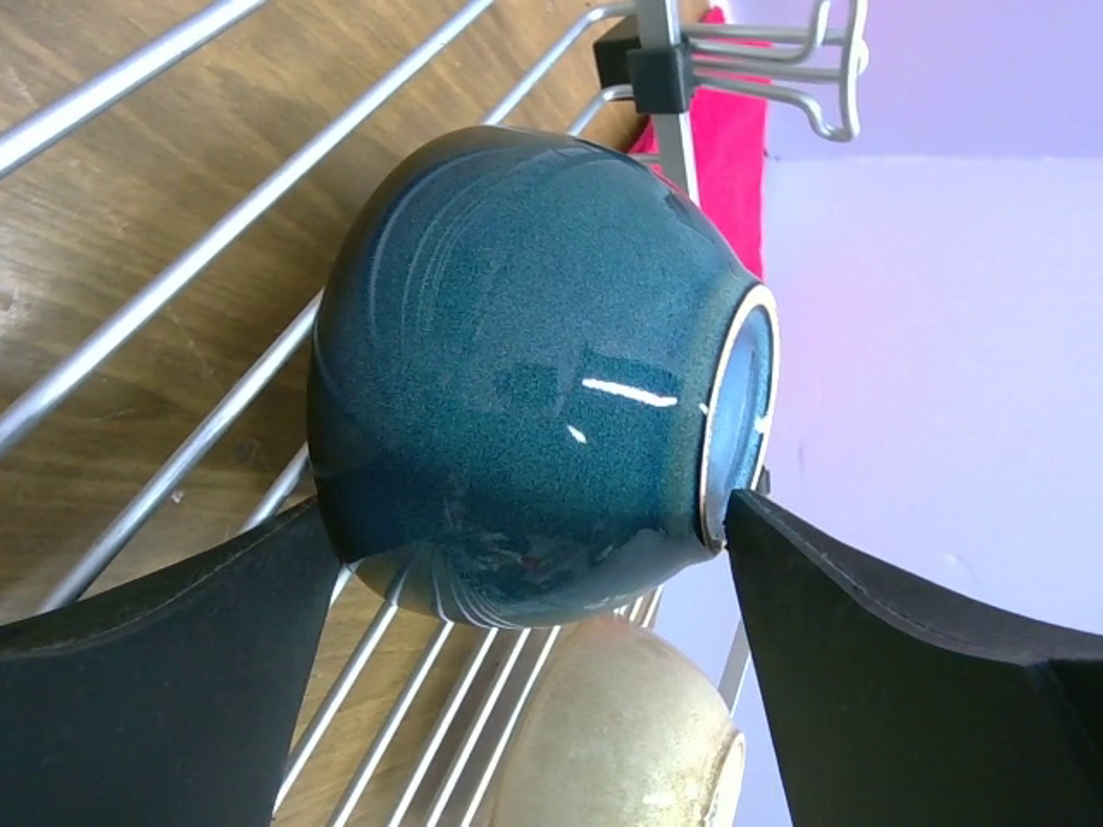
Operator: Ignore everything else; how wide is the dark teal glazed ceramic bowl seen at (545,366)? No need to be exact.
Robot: 4 inches
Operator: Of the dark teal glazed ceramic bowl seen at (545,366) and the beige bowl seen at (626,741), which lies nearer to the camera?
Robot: the dark teal glazed ceramic bowl
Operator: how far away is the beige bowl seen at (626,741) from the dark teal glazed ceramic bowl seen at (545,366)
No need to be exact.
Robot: 7 inches
